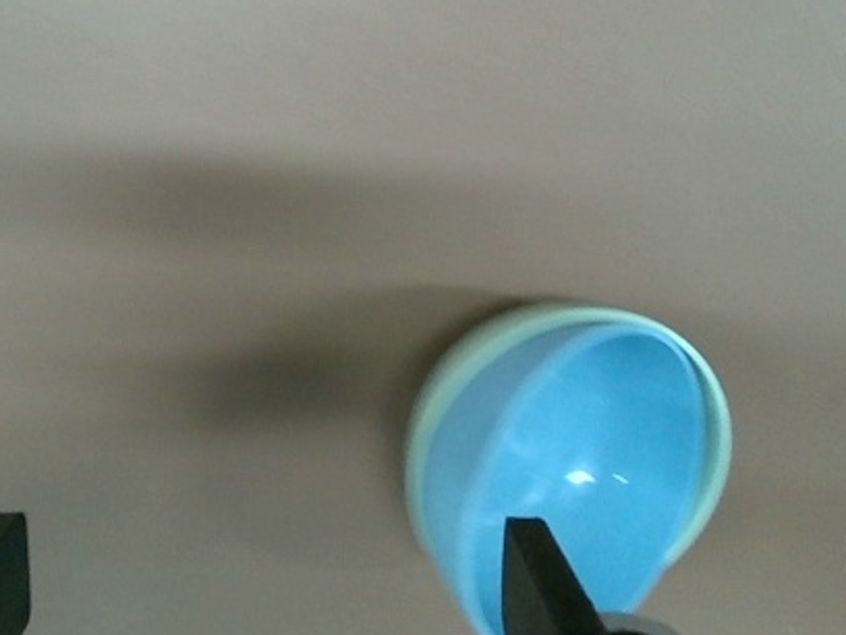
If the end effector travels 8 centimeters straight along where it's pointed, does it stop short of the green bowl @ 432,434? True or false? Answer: True.
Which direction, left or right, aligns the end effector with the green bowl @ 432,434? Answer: The green bowl @ 432,434? right.
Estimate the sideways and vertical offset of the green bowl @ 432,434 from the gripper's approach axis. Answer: Move the gripper 5.3 centimeters to the right and 2.8 centimeters down.
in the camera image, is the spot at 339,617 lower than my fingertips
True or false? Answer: True.
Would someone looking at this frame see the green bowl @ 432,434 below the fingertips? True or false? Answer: False.
